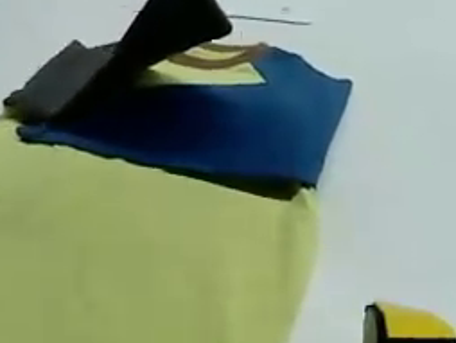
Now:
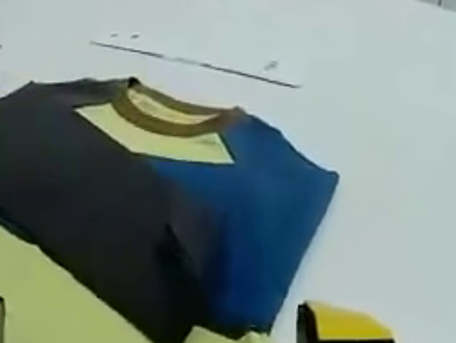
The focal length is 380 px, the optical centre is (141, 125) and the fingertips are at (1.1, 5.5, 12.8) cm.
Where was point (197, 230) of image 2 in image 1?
[246, 129]
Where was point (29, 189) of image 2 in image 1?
[105, 121]
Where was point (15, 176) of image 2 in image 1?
[89, 114]
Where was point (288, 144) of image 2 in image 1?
[307, 65]
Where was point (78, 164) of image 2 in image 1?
[143, 96]
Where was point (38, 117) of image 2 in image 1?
[96, 68]
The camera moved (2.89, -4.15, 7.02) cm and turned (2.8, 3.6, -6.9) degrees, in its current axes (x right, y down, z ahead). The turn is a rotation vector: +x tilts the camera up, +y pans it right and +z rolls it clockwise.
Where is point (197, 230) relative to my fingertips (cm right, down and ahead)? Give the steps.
Same point in image 1: (246, 129)
Lens distortion: small
With the camera's turn undone = (246, 129) rotated by (-2.8, -3.6, 6.9) degrees = (219, 158)
Shift in y = 158 - 230 = -72 px
Pixels from centre = 158 - 125 = 33 px
Depth = (focal length * move down - pixels from centre * move ahead) / shift = (380 * (-4.15) - 33 * 7.02) / (-72) = (-1577 - 231.66) / (-72) = -1808.66 / (-72) = 25.1 cm
Right of the camera ≈ 3.8 cm
Down from the camera ≈ 7.2 cm
Offset = (right, down, depth) - fingertips = (3.8, 7.2, 25.1) - (1.1, 5.5, 12.8) = (2.7, 1.7, 12.3) cm
Is that point where the fingertips would close? no
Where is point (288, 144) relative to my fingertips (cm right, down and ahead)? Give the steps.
Same point in image 1: (307, 65)
Lens distortion: too large to triangulate
Depth by eye ≈ 31.1 cm
Right of the camera ≈ 12.7 cm
Down from the camera ≈ 1.6 cm
Offset = (right, down, depth) - fingertips = (12.7, 1.6, 31.1) - (1.1, 5.5, 12.8) = (11.6, -3.9, 18.3) cm
Is that point where the fingertips would close? no
